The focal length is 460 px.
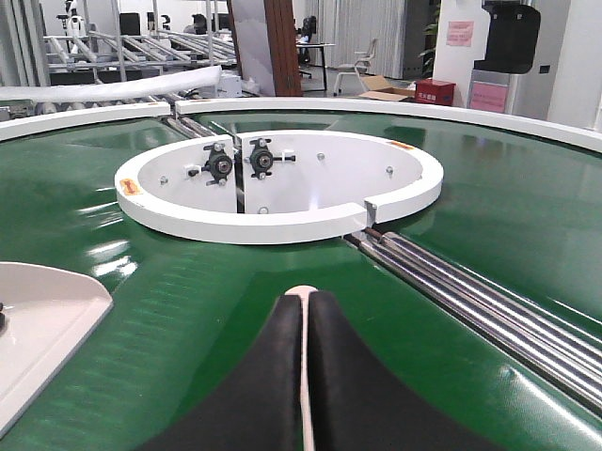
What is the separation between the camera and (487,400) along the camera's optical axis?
41.4cm

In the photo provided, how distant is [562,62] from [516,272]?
10.396ft

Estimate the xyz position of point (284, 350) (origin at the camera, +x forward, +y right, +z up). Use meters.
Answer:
(0.089, -0.004, -0.027)

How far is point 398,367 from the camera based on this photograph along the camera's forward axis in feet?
1.483

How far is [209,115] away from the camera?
1596 mm

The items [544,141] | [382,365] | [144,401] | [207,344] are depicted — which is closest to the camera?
[382,365]

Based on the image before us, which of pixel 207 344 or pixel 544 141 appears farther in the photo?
pixel 544 141

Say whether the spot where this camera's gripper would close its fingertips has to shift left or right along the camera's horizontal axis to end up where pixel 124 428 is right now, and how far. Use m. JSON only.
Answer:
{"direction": "left", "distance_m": 0.147}

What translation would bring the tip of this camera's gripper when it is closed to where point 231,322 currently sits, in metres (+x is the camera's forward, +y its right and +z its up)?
(0.395, -0.079, -0.094)

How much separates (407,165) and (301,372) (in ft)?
3.067

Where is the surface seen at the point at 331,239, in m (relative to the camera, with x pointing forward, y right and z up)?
(0.710, 0.044, -0.043)

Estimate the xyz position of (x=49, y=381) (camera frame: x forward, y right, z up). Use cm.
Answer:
(43.3, -23.5, -15.8)

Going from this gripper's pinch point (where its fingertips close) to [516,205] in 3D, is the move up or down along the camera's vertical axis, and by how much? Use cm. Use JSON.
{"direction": "up", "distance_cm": 4.0}

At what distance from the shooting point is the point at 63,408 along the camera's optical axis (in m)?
0.404

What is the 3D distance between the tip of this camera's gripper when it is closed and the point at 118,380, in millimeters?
381

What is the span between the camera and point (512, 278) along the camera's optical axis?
24.24 inches

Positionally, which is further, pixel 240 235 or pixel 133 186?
pixel 133 186

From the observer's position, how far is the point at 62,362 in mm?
455

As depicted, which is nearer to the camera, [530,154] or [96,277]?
[96,277]

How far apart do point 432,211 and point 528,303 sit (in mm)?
290

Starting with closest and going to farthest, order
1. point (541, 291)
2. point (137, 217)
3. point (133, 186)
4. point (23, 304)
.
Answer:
point (23, 304)
point (541, 291)
point (137, 217)
point (133, 186)

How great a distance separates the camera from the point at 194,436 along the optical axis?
0.200ft

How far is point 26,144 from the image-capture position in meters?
1.198

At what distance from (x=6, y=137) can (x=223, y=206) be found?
1.983 ft

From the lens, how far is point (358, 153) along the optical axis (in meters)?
1.148

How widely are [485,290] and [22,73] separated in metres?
2.541

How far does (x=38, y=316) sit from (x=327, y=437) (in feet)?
1.772
